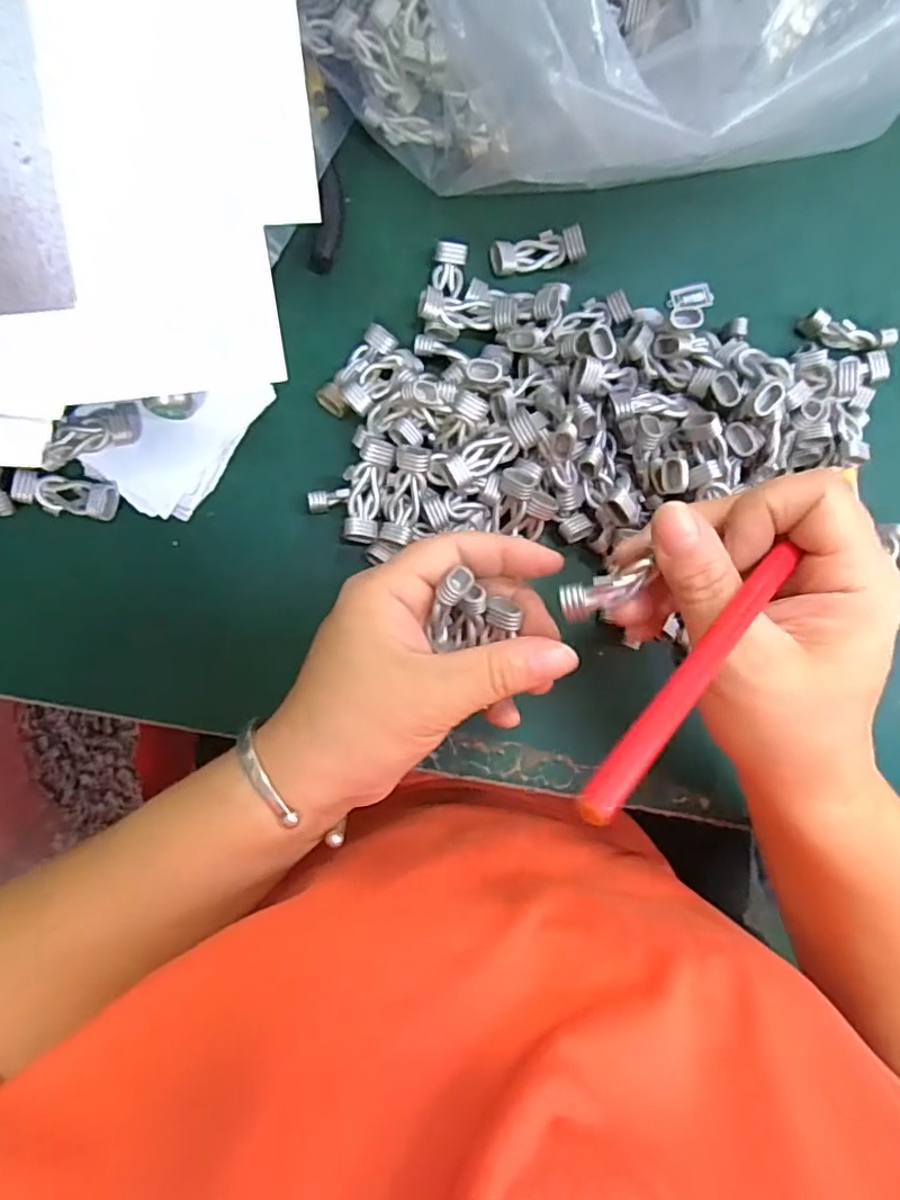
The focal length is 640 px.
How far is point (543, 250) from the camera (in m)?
0.304
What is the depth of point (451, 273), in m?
0.299
